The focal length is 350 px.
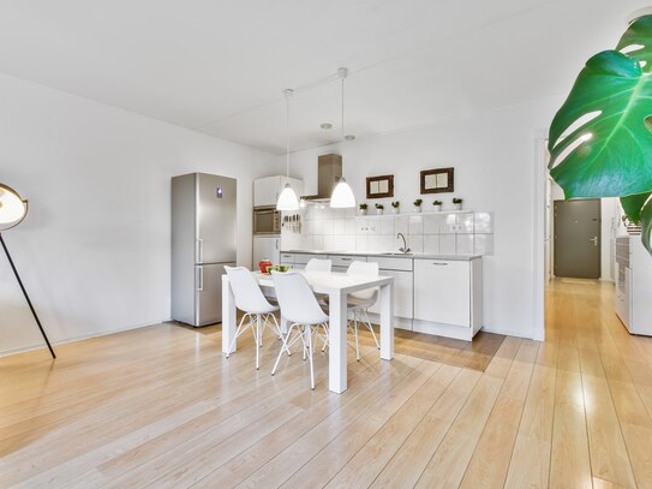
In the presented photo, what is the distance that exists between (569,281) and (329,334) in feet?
26.0

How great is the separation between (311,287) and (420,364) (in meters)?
1.25

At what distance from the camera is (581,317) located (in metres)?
4.80

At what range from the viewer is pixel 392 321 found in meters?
3.15

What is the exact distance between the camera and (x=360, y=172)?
5109 mm

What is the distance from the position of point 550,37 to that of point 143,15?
9.43 feet

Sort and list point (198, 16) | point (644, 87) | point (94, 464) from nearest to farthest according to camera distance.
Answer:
point (644, 87)
point (94, 464)
point (198, 16)

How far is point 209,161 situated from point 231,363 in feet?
10.0

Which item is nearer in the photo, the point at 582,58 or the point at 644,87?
the point at 644,87

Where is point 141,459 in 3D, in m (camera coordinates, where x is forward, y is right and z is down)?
(1.69, -0.92, 1.07)

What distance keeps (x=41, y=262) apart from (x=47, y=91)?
168 cm

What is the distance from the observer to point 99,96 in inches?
139

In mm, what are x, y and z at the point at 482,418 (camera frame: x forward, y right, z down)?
(2163, 943, 1057)

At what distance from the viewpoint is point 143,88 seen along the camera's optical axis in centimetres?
336

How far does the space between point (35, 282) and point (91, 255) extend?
1.84ft

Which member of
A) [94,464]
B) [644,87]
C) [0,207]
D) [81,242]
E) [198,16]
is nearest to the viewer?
[644,87]

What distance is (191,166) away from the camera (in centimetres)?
466

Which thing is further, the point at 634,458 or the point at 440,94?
the point at 440,94

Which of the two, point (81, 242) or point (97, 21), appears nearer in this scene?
point (97, 21)

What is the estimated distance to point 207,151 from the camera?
16.0 feet

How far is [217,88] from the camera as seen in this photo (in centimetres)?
340

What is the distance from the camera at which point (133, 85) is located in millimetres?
3300

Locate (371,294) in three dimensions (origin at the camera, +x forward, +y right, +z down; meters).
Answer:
(3.56, 0.46, 0.51)
